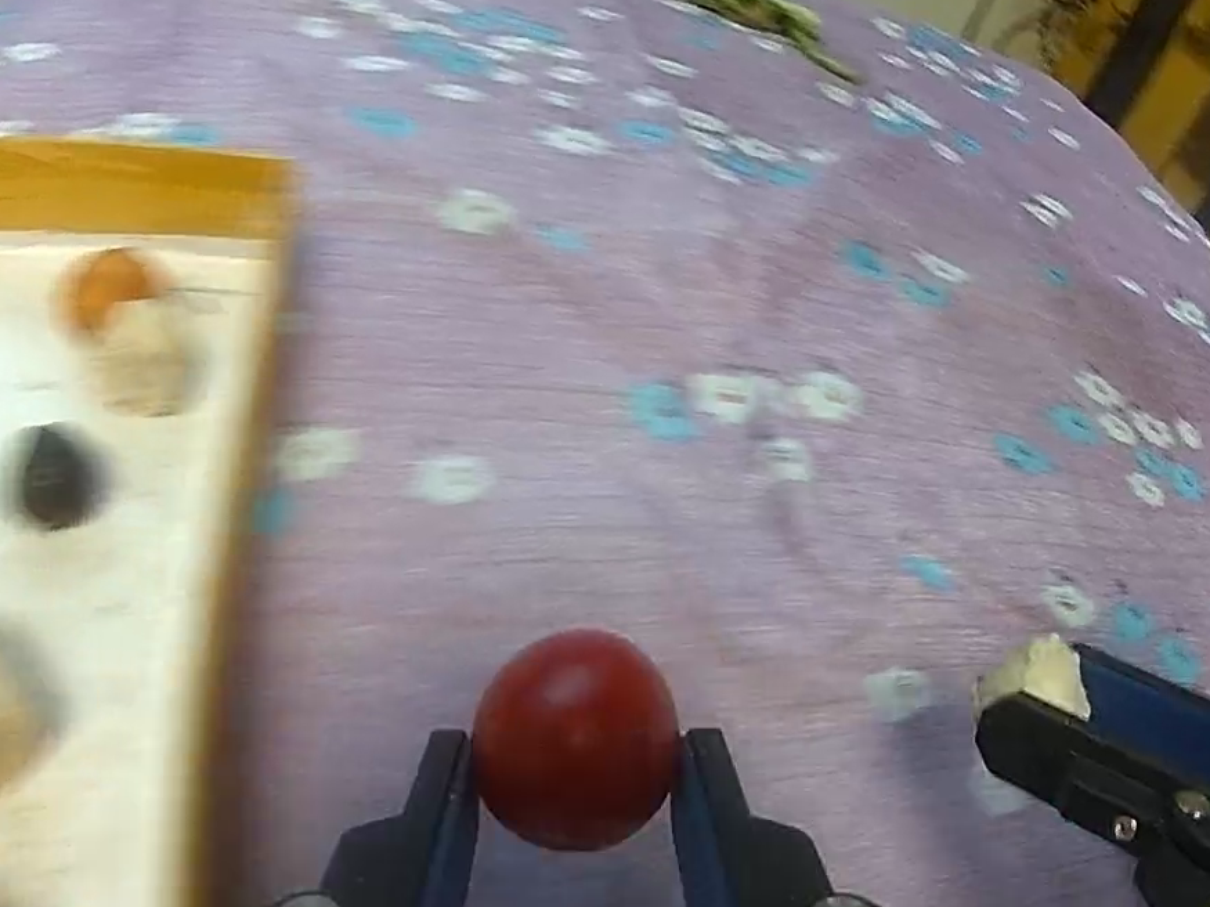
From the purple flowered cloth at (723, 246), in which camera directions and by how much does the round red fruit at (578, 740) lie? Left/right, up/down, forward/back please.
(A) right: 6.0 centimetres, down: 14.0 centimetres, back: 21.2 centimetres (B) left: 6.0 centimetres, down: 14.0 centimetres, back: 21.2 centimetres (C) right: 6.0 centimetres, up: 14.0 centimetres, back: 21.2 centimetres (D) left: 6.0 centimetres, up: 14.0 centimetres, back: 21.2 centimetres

(B)

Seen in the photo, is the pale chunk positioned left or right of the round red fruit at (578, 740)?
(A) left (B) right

(B)

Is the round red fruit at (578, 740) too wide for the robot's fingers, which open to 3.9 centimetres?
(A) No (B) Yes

(A)

